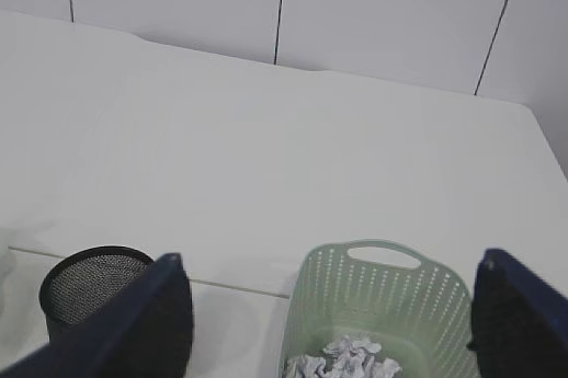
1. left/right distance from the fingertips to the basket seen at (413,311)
About 8.6 cm to the right.
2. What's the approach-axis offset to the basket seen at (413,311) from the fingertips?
Close to 30.4 cm.
